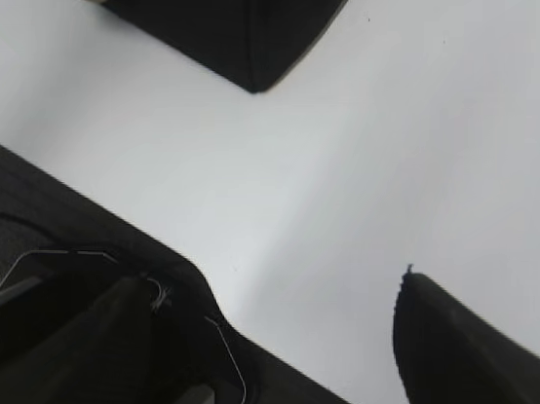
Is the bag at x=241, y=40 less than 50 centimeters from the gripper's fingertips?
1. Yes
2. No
1
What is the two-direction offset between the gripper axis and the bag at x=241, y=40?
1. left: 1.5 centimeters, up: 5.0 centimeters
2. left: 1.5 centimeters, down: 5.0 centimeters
1
